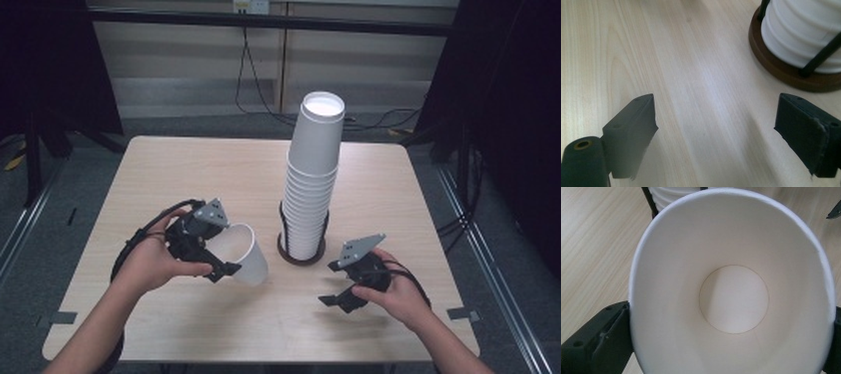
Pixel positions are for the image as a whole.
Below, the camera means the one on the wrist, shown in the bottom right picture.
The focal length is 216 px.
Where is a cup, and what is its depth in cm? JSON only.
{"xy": [731, 302], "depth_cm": 12.3}
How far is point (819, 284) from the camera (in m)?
0.079
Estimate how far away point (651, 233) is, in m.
0.082
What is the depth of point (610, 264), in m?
0.257
